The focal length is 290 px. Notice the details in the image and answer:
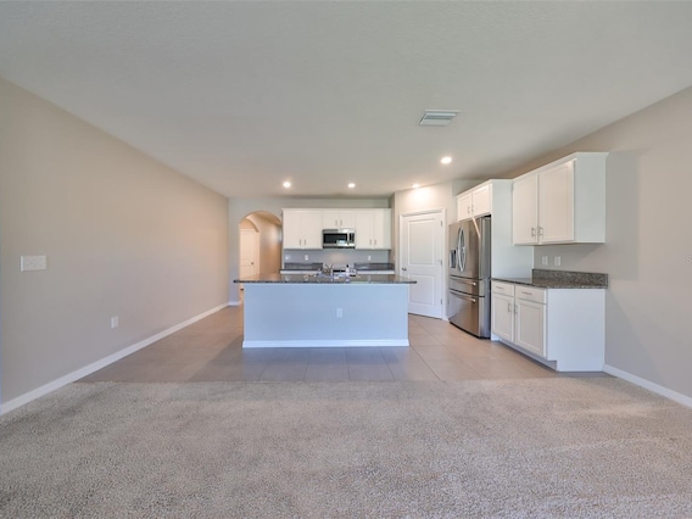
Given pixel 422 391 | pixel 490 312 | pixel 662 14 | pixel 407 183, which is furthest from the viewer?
pixel 407 183

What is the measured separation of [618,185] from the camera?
113 inches

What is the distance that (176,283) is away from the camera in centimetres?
443

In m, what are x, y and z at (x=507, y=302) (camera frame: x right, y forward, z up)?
(2.02, 3.69, -0.55)

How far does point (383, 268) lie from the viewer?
21.2 ft

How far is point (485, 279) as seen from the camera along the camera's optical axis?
4.11 metres

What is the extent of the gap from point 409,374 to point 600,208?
255cm

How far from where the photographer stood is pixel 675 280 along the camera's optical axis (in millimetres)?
2413

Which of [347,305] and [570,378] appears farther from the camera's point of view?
[347,305]

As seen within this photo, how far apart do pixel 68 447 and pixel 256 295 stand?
214 cm

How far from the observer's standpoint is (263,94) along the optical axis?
2.29 metres

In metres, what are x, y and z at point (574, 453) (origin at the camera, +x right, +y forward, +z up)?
(1.36, 1.76, -1.16)

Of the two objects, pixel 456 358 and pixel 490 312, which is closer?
pixel 456 358

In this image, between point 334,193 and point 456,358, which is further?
point 334,193

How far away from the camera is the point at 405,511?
4.44 ft

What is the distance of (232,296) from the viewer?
664cm

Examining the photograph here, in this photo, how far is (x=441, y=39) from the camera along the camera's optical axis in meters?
1.76

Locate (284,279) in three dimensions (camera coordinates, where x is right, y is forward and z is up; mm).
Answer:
(-805, 3708, -263)

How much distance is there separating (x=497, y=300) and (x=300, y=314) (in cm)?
263

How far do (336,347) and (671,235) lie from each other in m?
3.35

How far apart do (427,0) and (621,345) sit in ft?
11.1

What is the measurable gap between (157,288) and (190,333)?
2.77 feet

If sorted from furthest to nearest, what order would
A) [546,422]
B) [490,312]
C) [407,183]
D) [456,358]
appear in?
[407,183] > [490,312] > [456,358] > [546,422]
